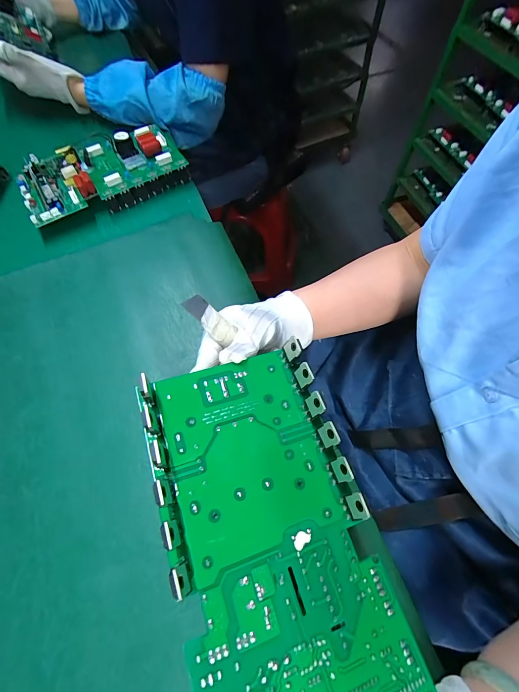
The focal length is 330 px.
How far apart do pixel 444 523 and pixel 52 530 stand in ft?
1.269

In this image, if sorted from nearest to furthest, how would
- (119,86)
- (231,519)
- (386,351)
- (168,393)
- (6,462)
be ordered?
(231,519) → (168,393) → (6,462) → (386,351) → (119,86)

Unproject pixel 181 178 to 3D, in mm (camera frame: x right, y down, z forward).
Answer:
(-119, -255, 497)

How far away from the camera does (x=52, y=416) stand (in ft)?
1.104

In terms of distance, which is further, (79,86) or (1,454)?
(79,86)

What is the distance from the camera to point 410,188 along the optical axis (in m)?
1.155

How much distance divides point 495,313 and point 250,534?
0.820 ft

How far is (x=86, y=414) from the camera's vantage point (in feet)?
1.105

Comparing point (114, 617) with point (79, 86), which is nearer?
point (114, 617)

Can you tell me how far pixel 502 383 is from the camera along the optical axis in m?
0.249

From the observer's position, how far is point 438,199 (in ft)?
3.573

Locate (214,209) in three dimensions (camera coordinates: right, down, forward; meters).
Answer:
(-0.115, -0.353, 0.843)

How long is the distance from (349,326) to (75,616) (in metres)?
0.369

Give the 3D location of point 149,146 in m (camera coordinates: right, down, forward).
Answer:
(-0.160, -0.291, 0.476)

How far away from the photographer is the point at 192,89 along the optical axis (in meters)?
0.527

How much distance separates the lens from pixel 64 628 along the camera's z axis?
0.257 meters

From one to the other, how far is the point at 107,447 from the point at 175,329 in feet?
0.475

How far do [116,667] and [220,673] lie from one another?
0.130 metres

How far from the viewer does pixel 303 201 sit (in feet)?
4.918

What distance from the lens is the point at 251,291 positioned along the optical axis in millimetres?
405

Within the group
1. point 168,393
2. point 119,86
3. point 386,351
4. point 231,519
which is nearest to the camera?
point 231,519

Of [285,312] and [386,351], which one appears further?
[386,351]

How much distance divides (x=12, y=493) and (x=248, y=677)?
26.1 cm
